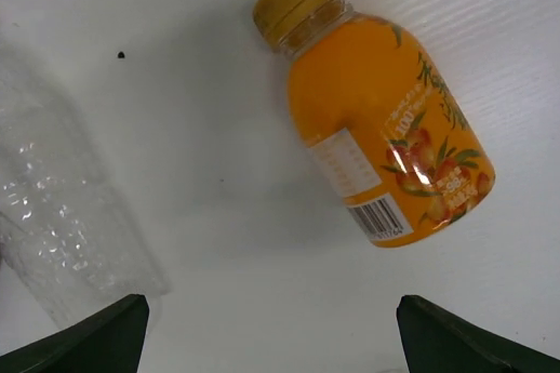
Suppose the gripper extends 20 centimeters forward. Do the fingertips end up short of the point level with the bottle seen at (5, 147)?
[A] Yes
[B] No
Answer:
[B] No
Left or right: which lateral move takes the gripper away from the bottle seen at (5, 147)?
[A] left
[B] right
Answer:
[B] right
